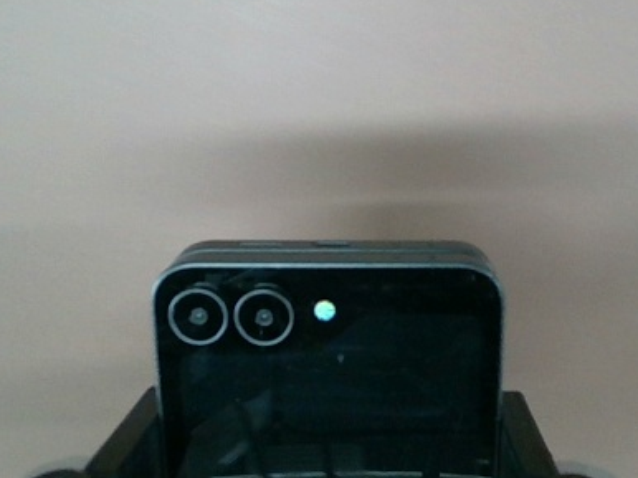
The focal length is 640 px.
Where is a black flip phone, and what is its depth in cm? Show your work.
Position in the image: (331, 394)
Edges: (161, 401), (499, 401)
Span in the image = 499 - 161 = 338 px
True span ~ 7.0 cm
Depth = focal length * true span / span in the image = 640 * 7.0 / 338 = 13.3 cm
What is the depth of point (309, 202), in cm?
27.2
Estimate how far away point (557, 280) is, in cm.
28.3
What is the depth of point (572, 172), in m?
0.274
